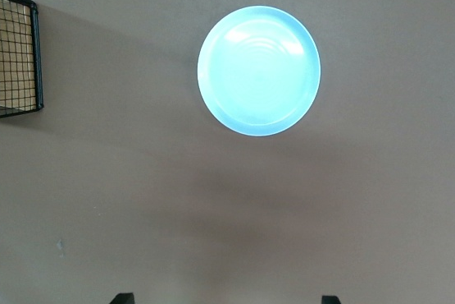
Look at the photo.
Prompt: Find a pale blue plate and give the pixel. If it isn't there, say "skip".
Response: (258, 71)

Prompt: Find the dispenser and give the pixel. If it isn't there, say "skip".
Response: skip

